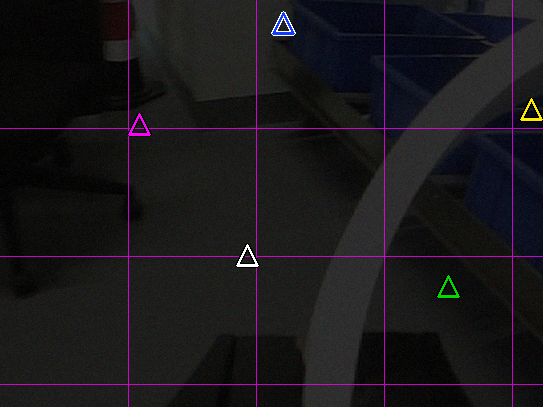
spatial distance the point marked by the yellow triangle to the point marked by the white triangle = 0.79m
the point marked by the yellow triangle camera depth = 1.54m
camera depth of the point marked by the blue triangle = 2.39m
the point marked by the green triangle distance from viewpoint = 1.85m
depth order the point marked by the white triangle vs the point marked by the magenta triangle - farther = the point marked by the magenta triangle
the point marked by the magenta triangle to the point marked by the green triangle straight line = 1.21m
